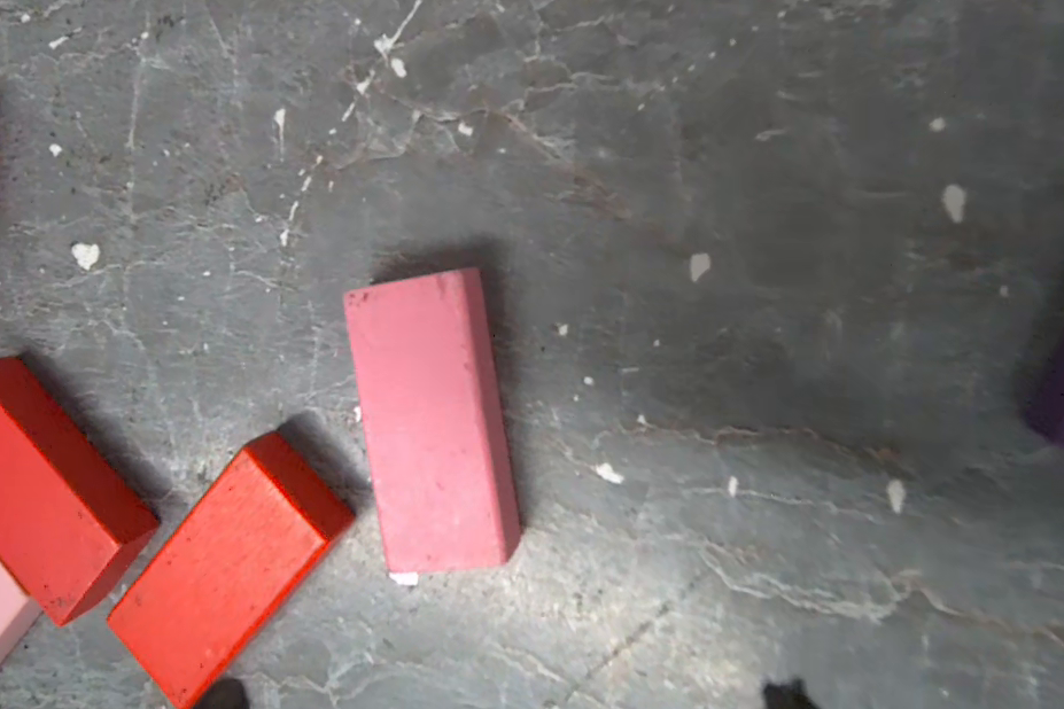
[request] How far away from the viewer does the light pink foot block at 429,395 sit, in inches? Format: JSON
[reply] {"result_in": 6.6}
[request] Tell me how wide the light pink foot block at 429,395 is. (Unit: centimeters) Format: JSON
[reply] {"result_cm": 3.0}
